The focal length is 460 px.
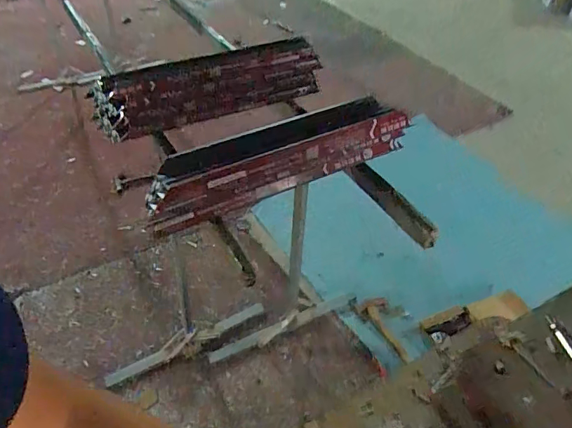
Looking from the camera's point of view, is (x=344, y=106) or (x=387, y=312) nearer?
(x=344, y=106)

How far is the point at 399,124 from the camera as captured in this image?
897mm

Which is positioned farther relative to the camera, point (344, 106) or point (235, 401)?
point (235, 401)

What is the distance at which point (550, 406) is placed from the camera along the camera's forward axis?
1.086ft

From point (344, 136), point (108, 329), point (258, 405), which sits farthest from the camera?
point (108, 329)

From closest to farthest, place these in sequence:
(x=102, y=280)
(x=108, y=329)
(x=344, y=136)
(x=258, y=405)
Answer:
(x=344, y=136) < (x=258, y=405) < (x=108, y=329) < (x=102, y=280)

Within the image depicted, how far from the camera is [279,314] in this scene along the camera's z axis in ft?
5.633

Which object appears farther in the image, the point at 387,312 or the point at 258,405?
the point at 387,312

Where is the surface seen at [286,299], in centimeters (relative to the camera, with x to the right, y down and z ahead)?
(0.0, 32.8, 174.6)

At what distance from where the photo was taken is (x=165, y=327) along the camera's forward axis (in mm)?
1659

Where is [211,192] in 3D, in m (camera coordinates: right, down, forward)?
(-0.128, -0.037, 0.781)

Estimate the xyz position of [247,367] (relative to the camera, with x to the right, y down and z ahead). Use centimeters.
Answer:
(-13.9, 55.3, 163.0)

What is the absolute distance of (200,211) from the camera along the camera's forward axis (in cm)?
79.2

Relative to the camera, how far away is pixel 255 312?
1747 millimetres

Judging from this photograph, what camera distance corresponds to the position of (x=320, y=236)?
184.8 centimetres

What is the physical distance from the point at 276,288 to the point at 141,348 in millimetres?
547

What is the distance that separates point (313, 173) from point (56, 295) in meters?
1.365

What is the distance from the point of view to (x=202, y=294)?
180.4cm

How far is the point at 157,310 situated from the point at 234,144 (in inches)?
44.68

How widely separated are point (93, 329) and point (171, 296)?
298mm

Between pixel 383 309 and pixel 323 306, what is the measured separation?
0.243 metres

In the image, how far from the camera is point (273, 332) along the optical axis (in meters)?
1.680

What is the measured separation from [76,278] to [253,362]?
824mm
